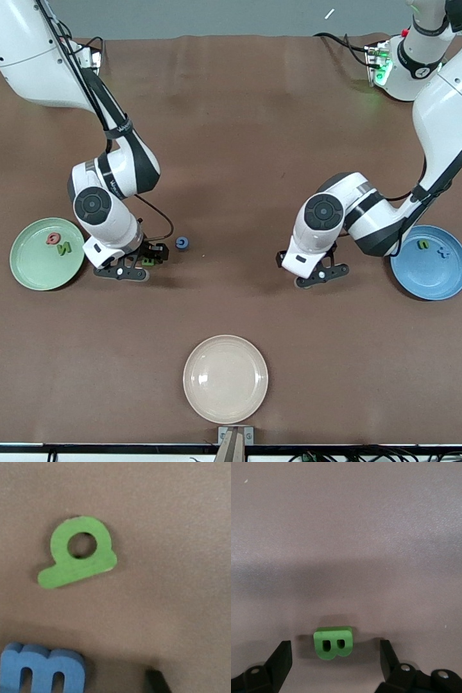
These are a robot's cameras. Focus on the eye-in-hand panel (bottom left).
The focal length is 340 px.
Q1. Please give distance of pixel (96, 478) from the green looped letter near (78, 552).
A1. 30 millimeters

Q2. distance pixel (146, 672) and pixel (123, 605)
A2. 32 millimeters

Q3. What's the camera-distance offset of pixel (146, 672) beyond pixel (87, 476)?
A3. 20 millimeters

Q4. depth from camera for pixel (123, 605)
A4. 144 millimeters

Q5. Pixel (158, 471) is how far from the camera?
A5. 133 millimeters

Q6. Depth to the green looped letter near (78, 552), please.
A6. 138 millimeters

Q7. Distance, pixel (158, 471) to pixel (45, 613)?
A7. 74 millimeters

